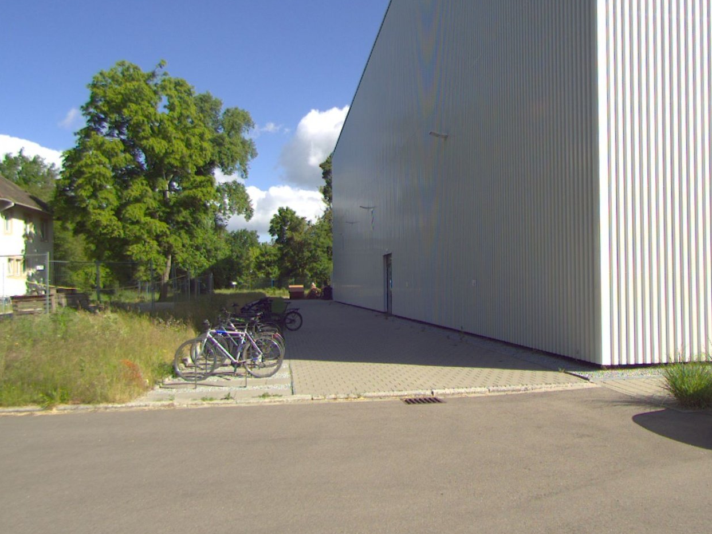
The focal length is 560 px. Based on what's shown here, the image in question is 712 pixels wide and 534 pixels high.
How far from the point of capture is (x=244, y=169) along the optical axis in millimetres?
63155

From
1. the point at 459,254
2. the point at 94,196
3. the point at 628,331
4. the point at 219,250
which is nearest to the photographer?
the point at 628,331

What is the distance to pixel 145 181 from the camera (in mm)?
46804

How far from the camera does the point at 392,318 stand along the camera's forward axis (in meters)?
22.0

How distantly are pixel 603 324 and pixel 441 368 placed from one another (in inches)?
109

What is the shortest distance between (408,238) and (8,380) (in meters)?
16.8

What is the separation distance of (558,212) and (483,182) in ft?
13.3

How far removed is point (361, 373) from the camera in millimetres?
9086

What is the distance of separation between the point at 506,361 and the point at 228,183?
187 ft

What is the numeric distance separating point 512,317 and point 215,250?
5243cm

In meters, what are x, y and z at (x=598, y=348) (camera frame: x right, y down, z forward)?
(4.04, 1.30, 9.14)

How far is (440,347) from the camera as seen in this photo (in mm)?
12320

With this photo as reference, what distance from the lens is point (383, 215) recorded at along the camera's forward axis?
28180mm

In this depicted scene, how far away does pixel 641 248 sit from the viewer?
9298mm

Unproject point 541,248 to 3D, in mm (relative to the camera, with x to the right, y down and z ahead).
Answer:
(3727, -356, 11109)

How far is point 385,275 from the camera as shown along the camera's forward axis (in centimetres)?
2899

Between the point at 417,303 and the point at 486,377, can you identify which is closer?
the point at 486,377

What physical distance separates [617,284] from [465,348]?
3.71 meters

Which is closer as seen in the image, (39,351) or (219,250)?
(39,351)

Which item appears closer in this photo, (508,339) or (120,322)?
(120,322)

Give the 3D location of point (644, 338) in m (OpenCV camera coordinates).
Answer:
(4.86, 1.16, 9.24)

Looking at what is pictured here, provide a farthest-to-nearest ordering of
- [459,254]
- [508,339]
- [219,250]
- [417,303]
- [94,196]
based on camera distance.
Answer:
[219,250]
[94,196]
[417,303]
[459,254]
[508,339]

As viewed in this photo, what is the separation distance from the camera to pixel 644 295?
9.29 metres
